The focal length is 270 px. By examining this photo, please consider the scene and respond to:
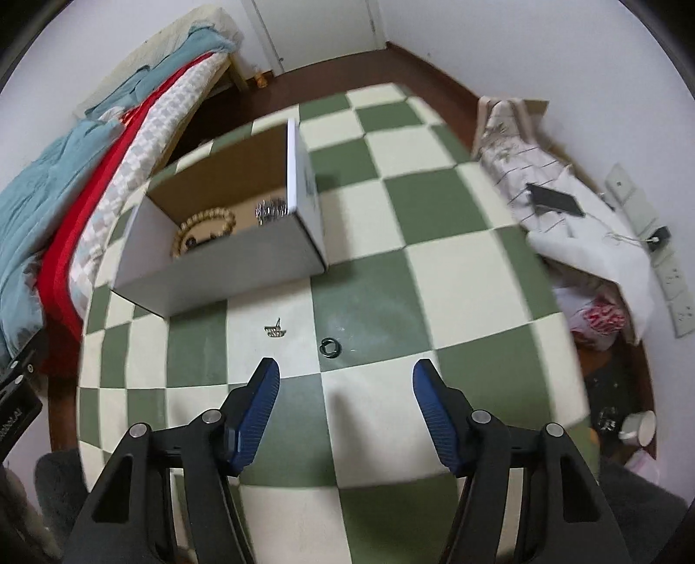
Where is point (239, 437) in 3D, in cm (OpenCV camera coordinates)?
(-3.0, 4.0, 6.3)

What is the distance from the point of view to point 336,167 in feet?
0.818

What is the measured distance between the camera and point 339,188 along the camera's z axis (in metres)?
0.236

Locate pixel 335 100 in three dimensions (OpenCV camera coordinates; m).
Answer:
(-0.015, -0.288, 0.320)

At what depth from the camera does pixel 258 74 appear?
1444 mm

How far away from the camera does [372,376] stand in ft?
0.540

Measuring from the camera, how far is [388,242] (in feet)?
0.660

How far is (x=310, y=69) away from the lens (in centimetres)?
147.7

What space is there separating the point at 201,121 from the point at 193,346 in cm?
205.3

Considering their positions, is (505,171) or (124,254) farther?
(505,171)

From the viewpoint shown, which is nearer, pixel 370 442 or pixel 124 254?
pixel 370 442

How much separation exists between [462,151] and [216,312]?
11.11 inches

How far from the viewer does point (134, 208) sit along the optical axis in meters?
0.343

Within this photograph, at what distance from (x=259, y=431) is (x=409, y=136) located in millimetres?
296

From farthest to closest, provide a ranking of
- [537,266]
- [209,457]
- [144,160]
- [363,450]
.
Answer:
[144,160] > [537,266] > [363,450] > [209,457]

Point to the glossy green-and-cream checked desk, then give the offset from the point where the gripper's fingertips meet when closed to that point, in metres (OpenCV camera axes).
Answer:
(434, 269), offset (0.063, -0.055, 0.055)

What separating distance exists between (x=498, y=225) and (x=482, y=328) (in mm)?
89

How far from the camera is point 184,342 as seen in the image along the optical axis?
8.10 inches
